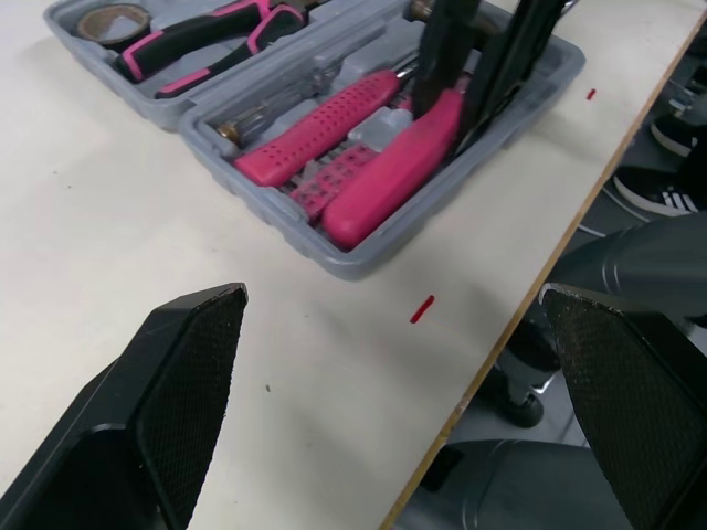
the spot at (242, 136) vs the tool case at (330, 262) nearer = the tool case at (330, 262)
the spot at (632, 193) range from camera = 1.070 meters
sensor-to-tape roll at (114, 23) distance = 0.258 meters
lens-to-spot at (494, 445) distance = 0.329 meters
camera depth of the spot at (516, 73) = 0.190 meters
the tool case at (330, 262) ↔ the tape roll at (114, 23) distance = 0.215 meters
